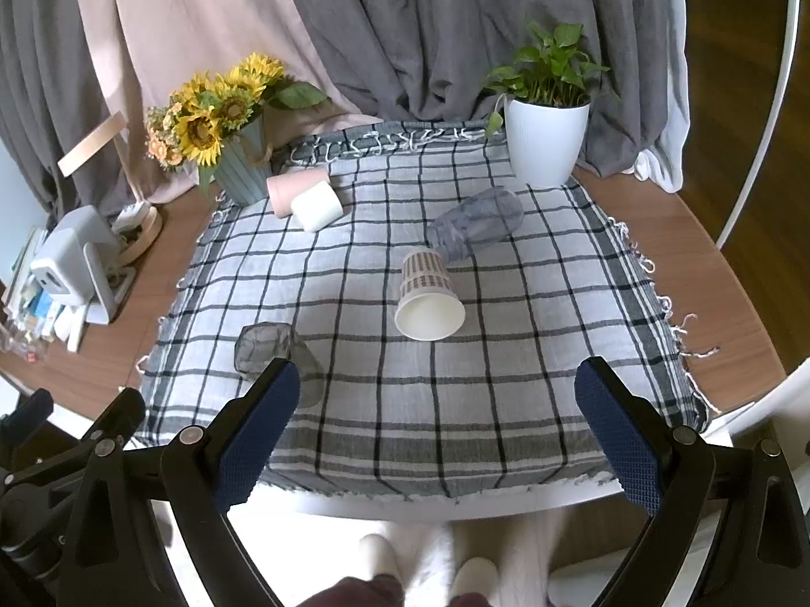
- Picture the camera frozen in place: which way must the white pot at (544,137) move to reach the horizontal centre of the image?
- left
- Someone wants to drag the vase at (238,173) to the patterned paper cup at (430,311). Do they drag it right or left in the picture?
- right
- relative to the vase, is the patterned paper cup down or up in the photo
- down
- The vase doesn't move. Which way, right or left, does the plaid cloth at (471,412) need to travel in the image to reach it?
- left
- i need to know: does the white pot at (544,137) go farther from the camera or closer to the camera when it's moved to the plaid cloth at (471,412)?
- closer
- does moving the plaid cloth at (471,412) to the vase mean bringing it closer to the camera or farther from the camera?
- farther
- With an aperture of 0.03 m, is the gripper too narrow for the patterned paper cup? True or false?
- true
